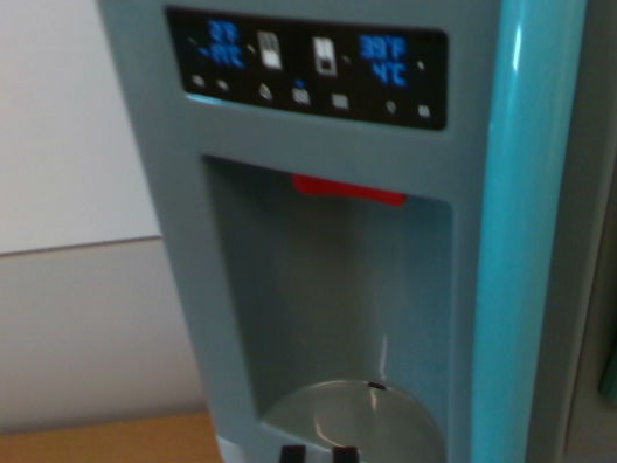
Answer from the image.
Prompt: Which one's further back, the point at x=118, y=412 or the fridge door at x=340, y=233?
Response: I think the point at x=118, y=412.

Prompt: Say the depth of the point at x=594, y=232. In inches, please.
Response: 8.3 inches.

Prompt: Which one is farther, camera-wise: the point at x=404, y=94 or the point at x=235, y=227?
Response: The point at x=235, y=227 is farther.

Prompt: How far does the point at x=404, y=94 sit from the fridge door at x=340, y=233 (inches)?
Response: Just about 4.2 inches.

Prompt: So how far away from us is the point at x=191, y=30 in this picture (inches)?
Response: That's 9.3 inches.

